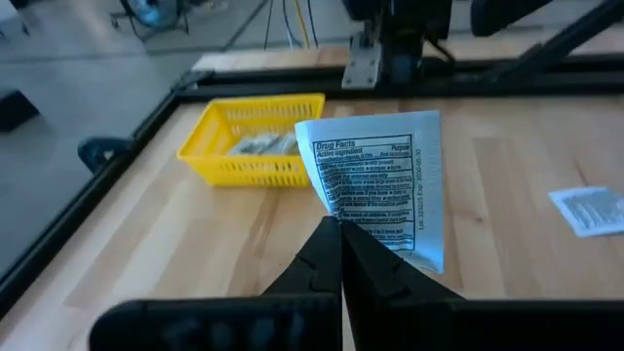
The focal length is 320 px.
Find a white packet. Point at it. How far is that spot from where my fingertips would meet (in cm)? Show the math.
Where the fingertips would meet: pixel (344, 233), depth: about 11.0 cm
White packet: pixel (383, 182), depth: about 10.8 cm
Forward = object depth - fingertip depth = 10.8 - 11.0 = -0.2 cm
Right of the fingertips: about 1.3 cm
Down from the fingertips: about -1.7 cm
Total distance = sqrt(forward^2 + right^2 + down^2) = sqrt((-0.2)^2 + 1.3^2 + (-1.7)^2) = 2.1 cm
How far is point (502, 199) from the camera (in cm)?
30.9
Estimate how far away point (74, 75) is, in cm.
288.3
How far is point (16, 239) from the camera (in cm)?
158.3
